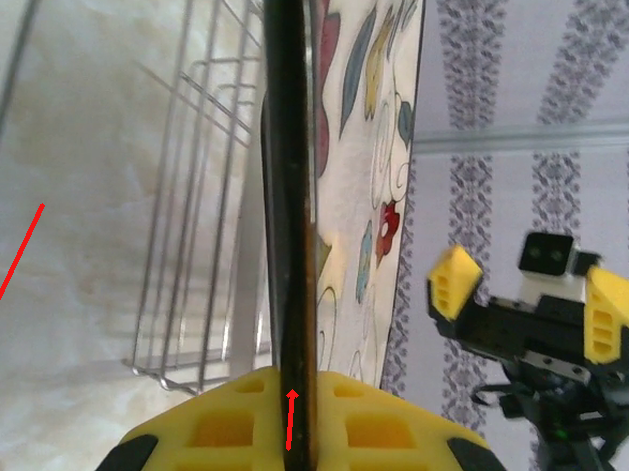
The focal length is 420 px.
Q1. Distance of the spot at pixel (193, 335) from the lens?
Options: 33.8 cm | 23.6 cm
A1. 33.8 cm

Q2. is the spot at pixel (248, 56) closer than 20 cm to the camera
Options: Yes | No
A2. No

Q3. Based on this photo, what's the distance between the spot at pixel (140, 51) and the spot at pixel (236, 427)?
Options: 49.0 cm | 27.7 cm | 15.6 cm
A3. 27.7 cm

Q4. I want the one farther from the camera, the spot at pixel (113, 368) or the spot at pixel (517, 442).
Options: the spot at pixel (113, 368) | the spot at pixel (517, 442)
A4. the spot at pixel (517, 442)

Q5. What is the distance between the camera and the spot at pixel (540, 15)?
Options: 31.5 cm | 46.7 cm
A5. 46.7 cm

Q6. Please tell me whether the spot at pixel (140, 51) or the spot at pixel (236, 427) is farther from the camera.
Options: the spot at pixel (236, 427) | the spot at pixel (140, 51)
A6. the spot at pixel (140, 51)

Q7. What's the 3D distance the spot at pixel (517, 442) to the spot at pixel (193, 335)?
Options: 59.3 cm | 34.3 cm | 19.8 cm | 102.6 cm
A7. 59.3 cm

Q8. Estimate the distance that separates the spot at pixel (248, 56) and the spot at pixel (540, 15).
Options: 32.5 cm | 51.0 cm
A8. 32.5 cm

